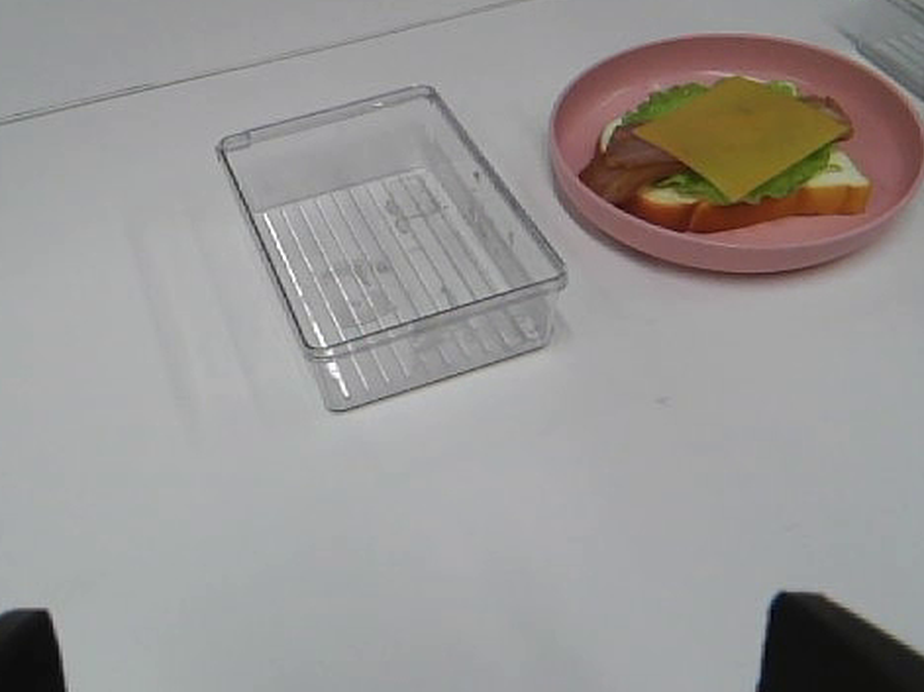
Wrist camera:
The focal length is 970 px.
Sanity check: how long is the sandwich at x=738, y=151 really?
around 5.9 inches
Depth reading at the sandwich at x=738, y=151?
around 21.1 inches
